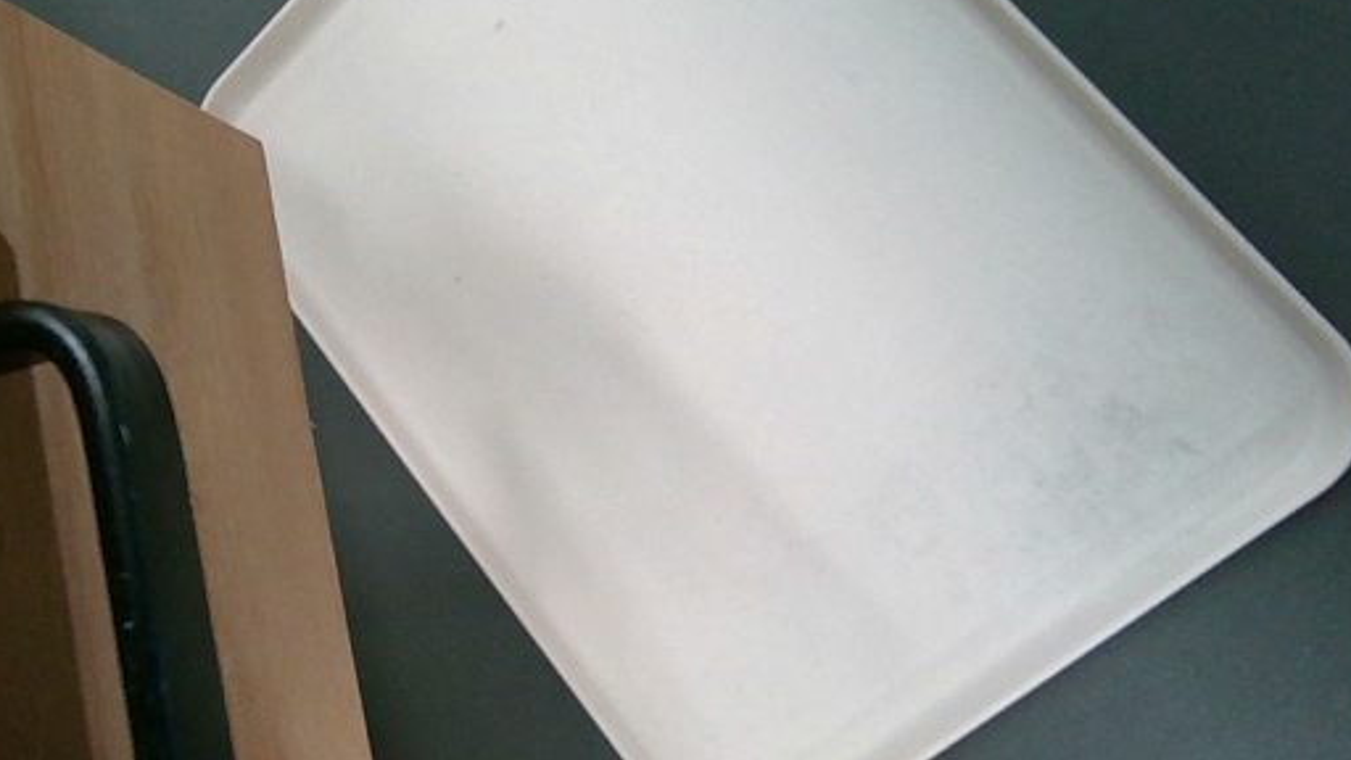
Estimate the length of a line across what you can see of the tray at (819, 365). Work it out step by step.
Real size: about 27.1 cm
Opposite edges: (428, 492), (1043, 42)
Size in the image = sqrt((1043 - 428)^2 + (492 - 42)^2) = 762 px
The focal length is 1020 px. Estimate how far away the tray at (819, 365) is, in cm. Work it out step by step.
Depth = focal length * real size / size in the image = 1020 * 27.1 / 762 = 36.3 cm
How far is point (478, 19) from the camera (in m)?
0.40
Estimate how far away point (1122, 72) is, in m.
0.33
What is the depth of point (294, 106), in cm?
42.7
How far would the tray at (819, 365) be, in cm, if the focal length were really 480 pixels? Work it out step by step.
Depth = focal length * real size / size in the image = 480 * 27.1 / 762 = 17.1 cm
